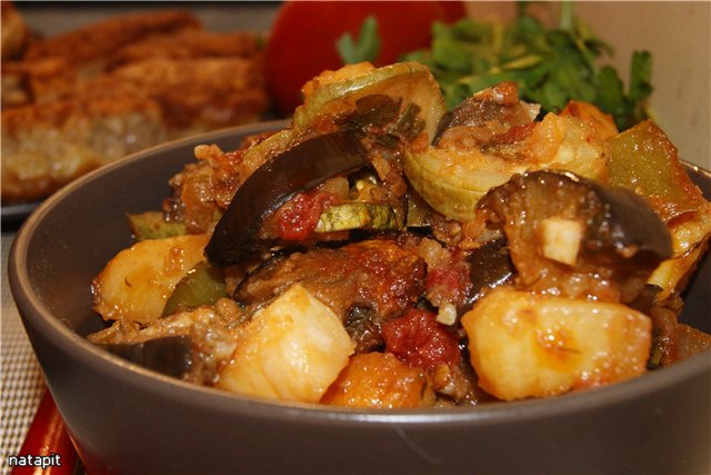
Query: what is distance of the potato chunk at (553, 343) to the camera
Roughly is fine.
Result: ~24 centimetres
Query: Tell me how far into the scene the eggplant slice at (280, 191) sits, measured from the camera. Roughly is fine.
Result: ~28 centimetres
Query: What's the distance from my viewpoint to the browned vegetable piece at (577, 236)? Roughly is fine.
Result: ~25 centimetres
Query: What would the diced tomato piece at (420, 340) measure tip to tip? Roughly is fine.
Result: ~2 centimetres
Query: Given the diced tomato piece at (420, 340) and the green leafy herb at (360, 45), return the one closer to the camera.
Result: the diced tomato piece
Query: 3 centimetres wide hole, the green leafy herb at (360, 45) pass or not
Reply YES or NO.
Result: YES
